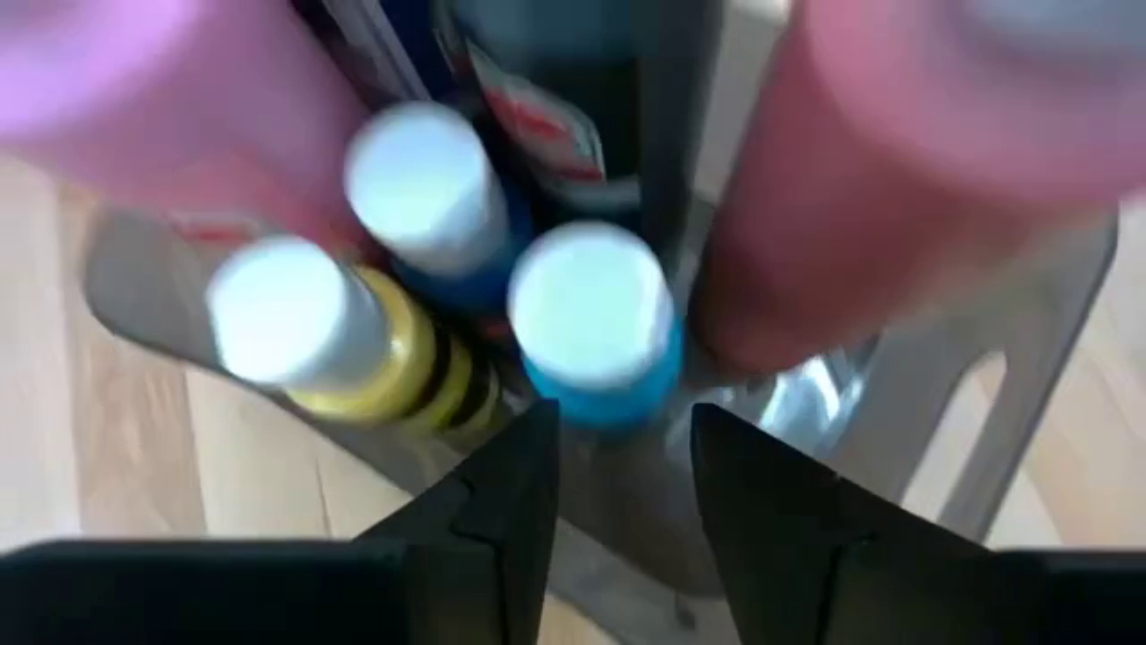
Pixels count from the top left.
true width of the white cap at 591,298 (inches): 1
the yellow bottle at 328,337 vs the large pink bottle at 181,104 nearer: large pink bottle
